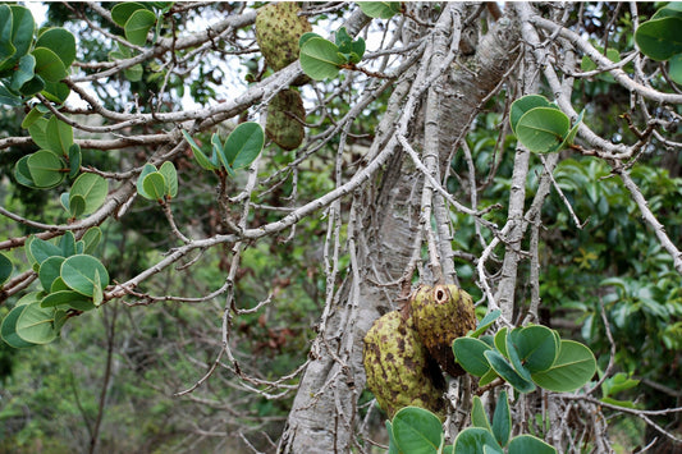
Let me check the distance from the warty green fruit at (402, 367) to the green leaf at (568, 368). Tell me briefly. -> About 19.6 centimetres apart.
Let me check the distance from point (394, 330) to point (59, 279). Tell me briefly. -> About 37.4 centimetres apart.
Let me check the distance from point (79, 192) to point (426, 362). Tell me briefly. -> About 50.1 centimetres apart.
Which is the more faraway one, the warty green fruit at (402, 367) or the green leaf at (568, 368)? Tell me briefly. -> The warty green fruit is deeper.
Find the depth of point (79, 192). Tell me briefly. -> Close to 99.7 centimetres.
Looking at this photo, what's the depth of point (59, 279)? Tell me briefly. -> Approximately 80.4 centimetres.
